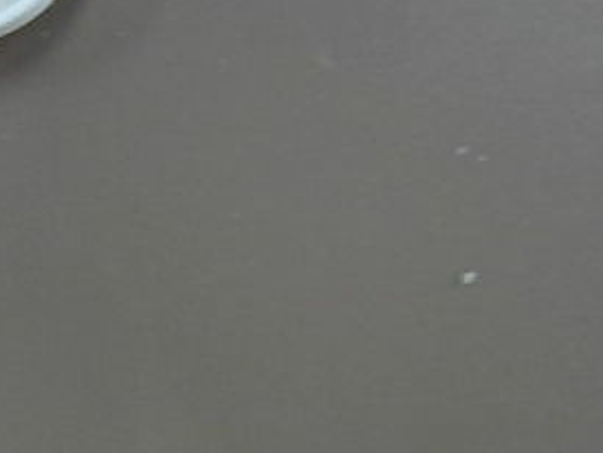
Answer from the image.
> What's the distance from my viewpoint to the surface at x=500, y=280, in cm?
23.0
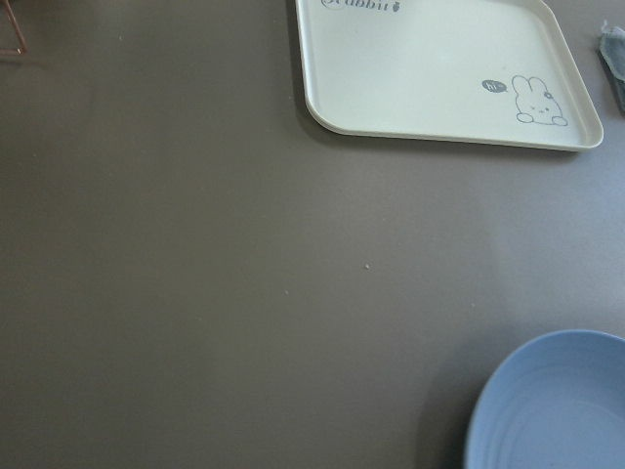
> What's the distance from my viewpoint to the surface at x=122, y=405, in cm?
26.8
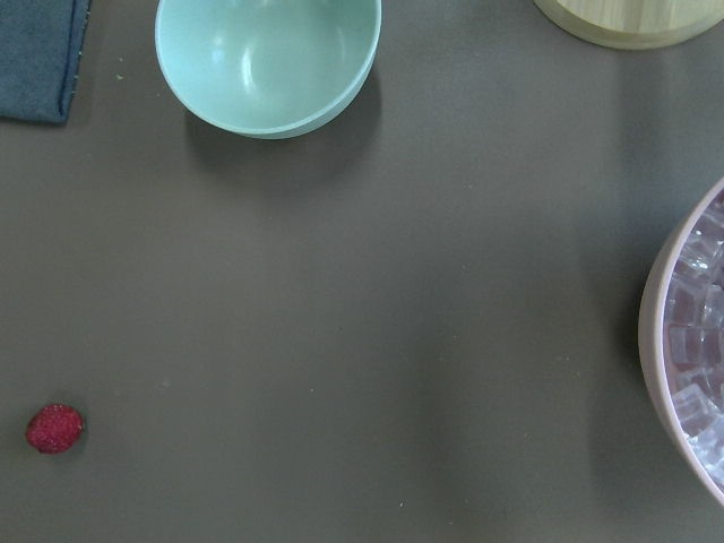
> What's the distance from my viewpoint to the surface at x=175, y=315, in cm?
35.3
